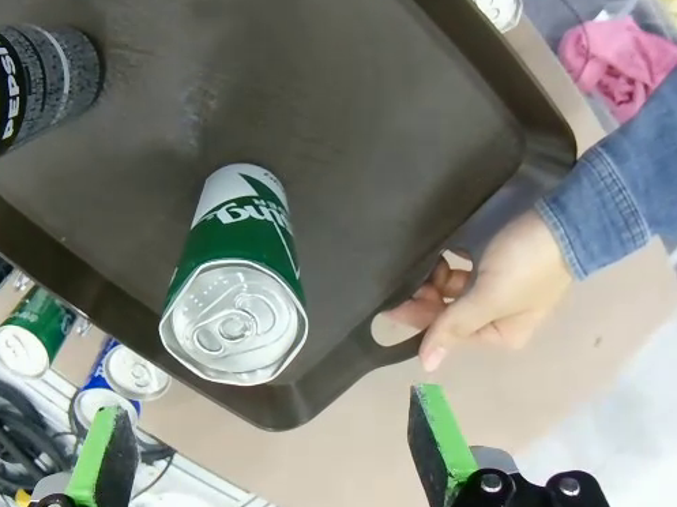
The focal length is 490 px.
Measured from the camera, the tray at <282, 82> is 27 centimeters away.
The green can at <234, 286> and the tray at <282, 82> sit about 15 centimeters from each other.
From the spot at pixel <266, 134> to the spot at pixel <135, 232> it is 11 centimeters.
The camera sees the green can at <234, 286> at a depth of 18 centimeters.
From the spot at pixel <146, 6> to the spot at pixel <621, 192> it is 29 centimeters.
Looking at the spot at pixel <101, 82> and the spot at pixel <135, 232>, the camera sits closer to the spot at pixel <101, 82>.
